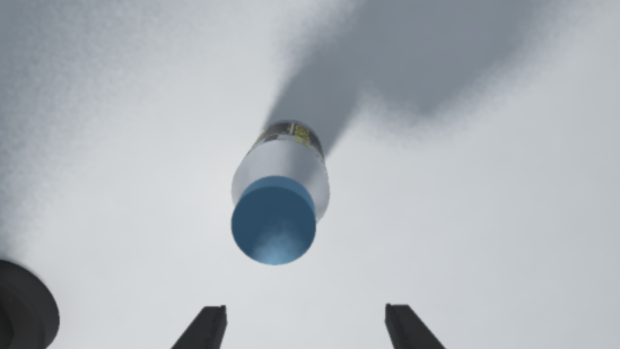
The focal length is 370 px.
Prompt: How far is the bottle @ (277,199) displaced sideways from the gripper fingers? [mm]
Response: left: 10

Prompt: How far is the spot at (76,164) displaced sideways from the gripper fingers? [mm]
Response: left: 153

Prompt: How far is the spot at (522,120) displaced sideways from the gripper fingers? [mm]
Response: right: 136

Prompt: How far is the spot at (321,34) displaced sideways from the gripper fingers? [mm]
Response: right: 10

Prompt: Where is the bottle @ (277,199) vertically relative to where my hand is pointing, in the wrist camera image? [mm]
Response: up: 39

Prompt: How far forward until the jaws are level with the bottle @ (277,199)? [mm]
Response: 8

